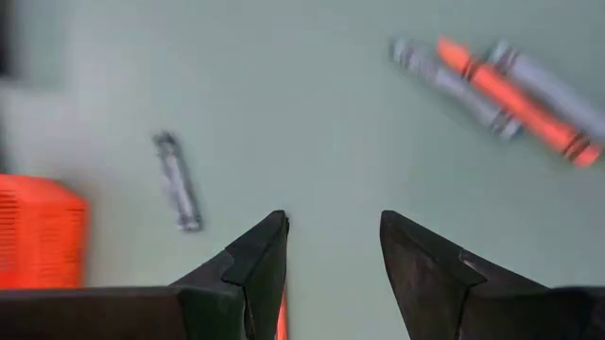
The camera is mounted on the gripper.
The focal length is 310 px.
[request] Left or right: which way does the orange-red crayon at (570, 142) travel to reach the orange bin at (43, 209) in this shot?
[reply] Left.
[request] Which way, up or down in the image, would the orange-red crayon at (570, 142) have to slide to end up at the orange bin at (43, 209)?
[reply] Down.
[request] Picture the gripper moving 8 cm forward the way it points: would its fingertips end up past the orange bin at (43, 209)?
[reply] No.
[request] Destination is the orange bin at (43, 209). Moving the orange-red crayon at (570, 142) there: closer to the camera or farther from the camera?
[reply] Farther.
